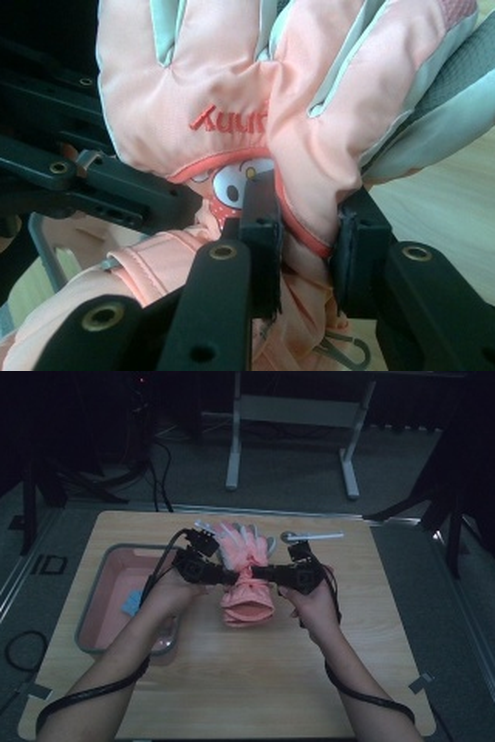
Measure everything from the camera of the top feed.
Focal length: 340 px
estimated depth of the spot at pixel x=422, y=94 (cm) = 8.1
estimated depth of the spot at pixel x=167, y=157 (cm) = 9.8
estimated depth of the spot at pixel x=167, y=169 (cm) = 10.1
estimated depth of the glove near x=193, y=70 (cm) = 8.9
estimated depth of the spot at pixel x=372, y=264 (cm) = 7.7
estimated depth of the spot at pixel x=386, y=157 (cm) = 8.7
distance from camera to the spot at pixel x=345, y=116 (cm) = 7.7
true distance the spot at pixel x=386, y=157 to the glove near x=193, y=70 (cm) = 5.5
